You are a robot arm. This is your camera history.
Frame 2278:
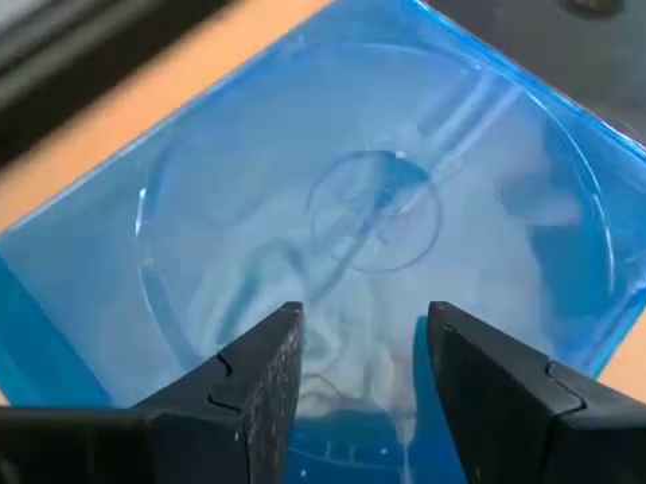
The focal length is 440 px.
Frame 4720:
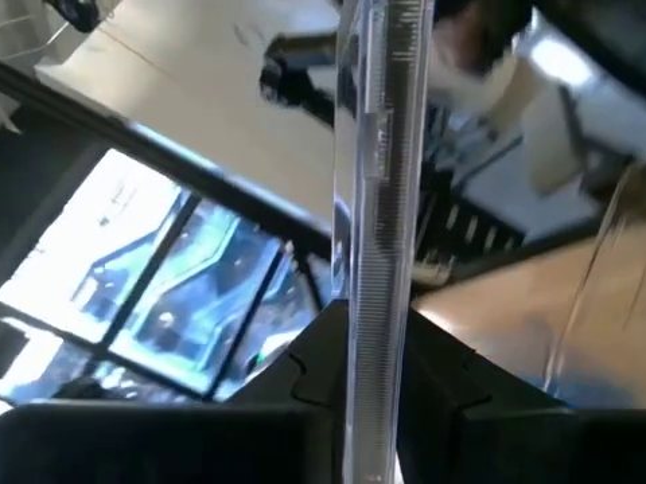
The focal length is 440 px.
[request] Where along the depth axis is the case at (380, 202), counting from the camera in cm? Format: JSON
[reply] {"value_cm": 7}
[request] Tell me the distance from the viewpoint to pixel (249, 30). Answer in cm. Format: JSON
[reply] {"value_cm": 370}
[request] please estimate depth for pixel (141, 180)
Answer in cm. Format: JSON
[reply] {"value_cm": 360}
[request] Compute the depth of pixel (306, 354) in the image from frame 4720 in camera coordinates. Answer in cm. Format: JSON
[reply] {"value_cm": 8}
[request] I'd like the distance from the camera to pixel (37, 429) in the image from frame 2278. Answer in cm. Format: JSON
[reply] {"value_cm": 3}
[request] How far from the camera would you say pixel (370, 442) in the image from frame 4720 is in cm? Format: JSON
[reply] {"value_cm": 8}
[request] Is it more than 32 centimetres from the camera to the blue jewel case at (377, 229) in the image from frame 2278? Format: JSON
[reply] {"value": false}
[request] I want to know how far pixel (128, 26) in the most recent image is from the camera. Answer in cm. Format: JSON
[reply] {"value_cm": 361}
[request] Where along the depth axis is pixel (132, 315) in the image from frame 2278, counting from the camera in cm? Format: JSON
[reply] {"value_cm": 12}
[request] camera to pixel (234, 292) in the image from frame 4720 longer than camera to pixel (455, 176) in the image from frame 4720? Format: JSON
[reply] {"value": true}
